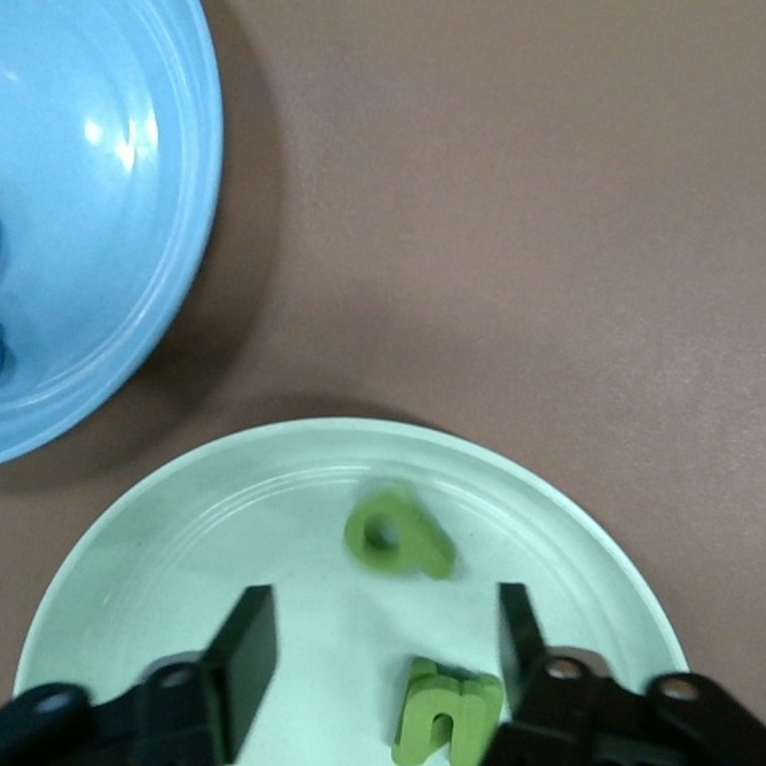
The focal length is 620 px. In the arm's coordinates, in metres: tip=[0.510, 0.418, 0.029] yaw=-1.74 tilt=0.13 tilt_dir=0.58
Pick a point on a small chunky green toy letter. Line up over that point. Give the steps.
Small chunky green toy letter: pixel (388, 533)
Spot straight below the gripper: (398, 577)
Gap right in the image ≈ -0.002 m
Gap up in the image ≈ 0.014 m
Image right, in the arm's axes = (cos(yaw), sin(yaw)) = (cos(-1.74), sin(-1.74)) = (-0.168, -0.986)
Image up, in the arm's axes = (-sin(yaw), cos(yaw)) = (0.986, -0.168)
Move = gap right × image right + gap up × image up = -0.002 × (-0.168, -0.986) + 0.014 × (0.986, -0.168) = (0.014, 0.000) m
Target = tip + move = (0.510, 0.418) + (0.014, 0.000) = (0.524, 0.418) m
Distance to move = √(0.014² + 0.000²) = 0.014 m
Lined up before the move (within 0.02 m)? 0.014 < 0.02, so yes
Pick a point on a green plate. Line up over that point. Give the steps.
Green plate: pixel (251, 509)
Spot straight below the gripper: (398, 577)
Gap right in the image ≈ -0.044 m
Gap up in the image ≈ 0.022 m
Image right, in the arm's axes = (cos(yaw), sin(yaw)) = (cos(-1.74), sin(-1.74)) = (-0.168, -0.986)
Image up, in the arm's axes = (-sin(yaw), cos(yaw)) = (0.986, -0.168)
Move = gap right × image right + gap up × image up = -0.044 × (-0.168, -0.986) + 0.022 × (0.986, -0.168) = (0.029, 0.040) m
Target = tip + move = (0.510, 0.418) + (0.029, 0.040) = (0.539, 0.458) m
Distance to move = √(0.029² + 0.040²) = 0.049 m
Lined up before the move (within 0.02 m)? 0.049 ≥ 0.02, so no
